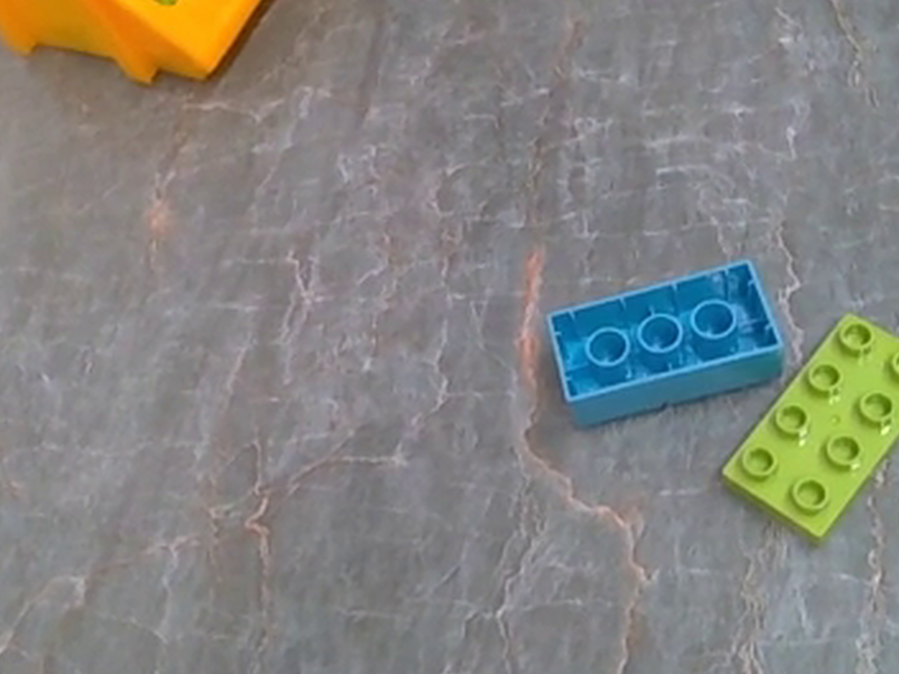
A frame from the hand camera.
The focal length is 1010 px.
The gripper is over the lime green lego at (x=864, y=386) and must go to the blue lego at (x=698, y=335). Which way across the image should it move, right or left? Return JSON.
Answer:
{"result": "left"}
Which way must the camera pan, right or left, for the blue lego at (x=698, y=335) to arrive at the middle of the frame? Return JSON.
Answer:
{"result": "right"}
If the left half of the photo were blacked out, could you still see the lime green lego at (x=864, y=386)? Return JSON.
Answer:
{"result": "yes"}
